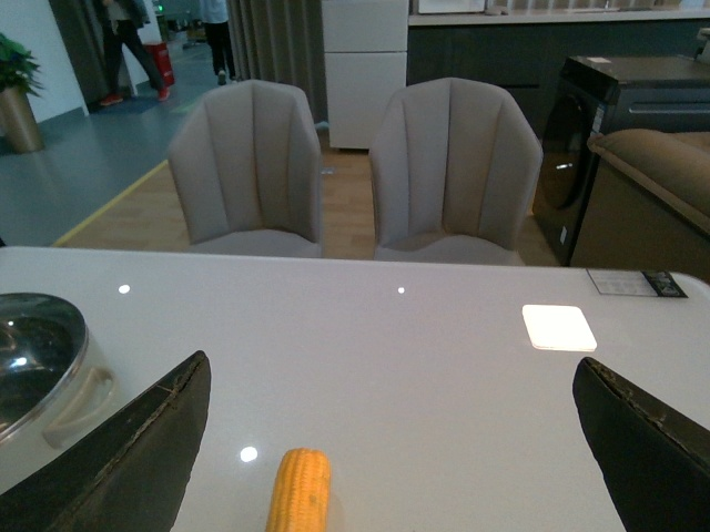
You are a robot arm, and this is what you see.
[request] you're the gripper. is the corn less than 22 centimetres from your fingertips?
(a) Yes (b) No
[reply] (b) No
